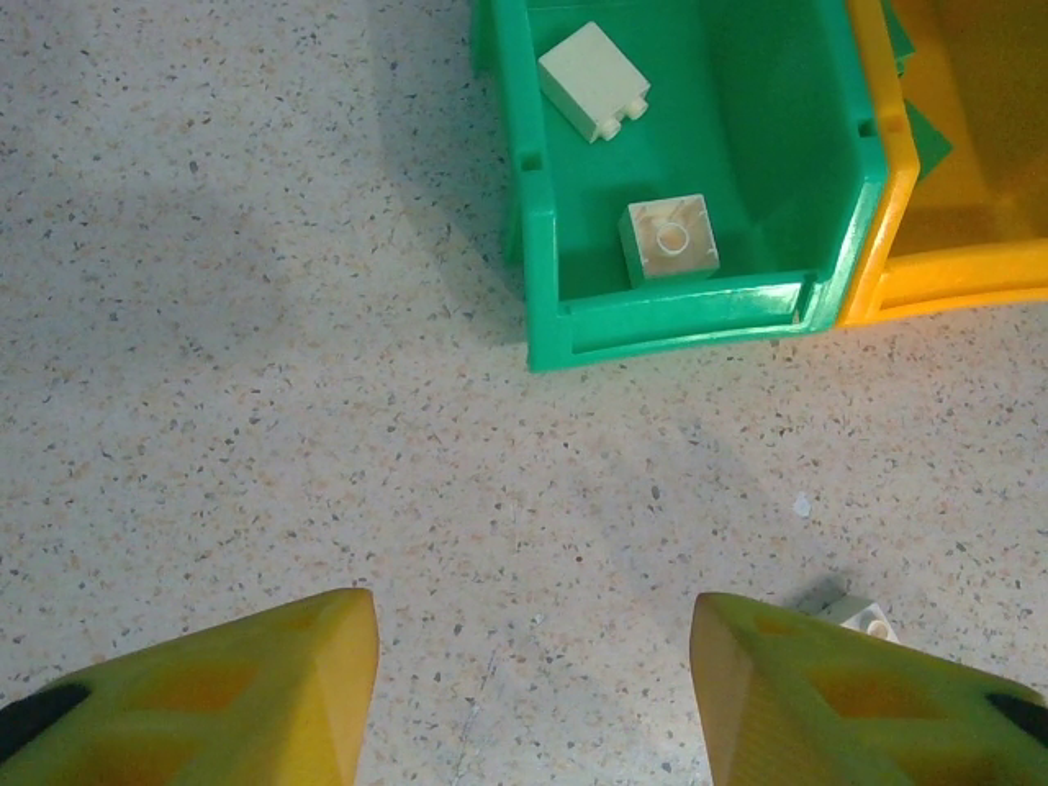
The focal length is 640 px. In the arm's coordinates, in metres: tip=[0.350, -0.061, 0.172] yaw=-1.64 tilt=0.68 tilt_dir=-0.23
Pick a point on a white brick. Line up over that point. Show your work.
White brick: pixel (857, 613)
Going straight down, the gripper lands at: (480, 557)
Offset right in the image ≈ 0.144 m
Offset up in the image ≈ -0.019 m
Image right, in the arm's axes = (cos(yaw), sin(yaw)) = (cos(-1.64), sin(-1.64)) = (-0.069, -0.998)
Image up, in the arm's axes = (-sin(yaw), cos(yaw)) = (0.998, -0.069)
Move = offset right · image right + offset up · image up = 0.144 · (-0.069, -0.998) + (-0.019) · (0.998, -0.069) = (-0.029, -0.142) m
Goal = tip + move = (0.350, -0.061) + (-0.029, -0.142) = (0.321, -0.203) m
Distance to move = √((-0.029)² + (-0.142)²) = 0.145 m
Already lined up (within 0.02 m)? 0.145 ≥ 0.02, so no
